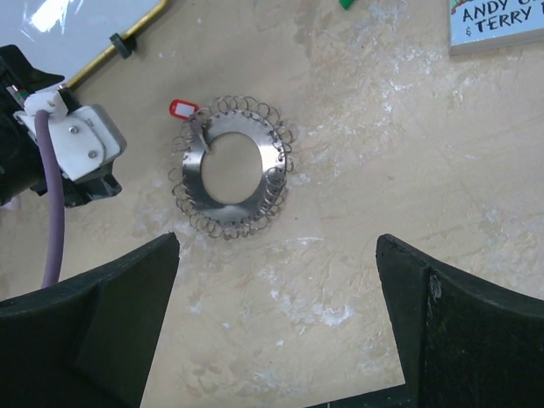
In this picture, how far from the camera is the spot at pixel (x=85, y=36)? Give it in centimetres. Roughly is fine. 47
Give me the range from the camera to the spot at pixel (x=340, y=277). Give it in centimetres. Roughly is fine. 35
Which is further into the scene, the spot at pixel (x=16, y=157) or the spot at pixel (x=379, y=394)? spot at pixel (x=379, y=394)
Which is more close to camera, the spot at pixel (x=146, y=224) or the spot at pixel (x=10, y=304)? spot at pixel (x=10, y=304)
Along the viewing direction, how far away is the spot at pixel (x=55, y=294)? Give it in centimetres. Roughly is fine. 9
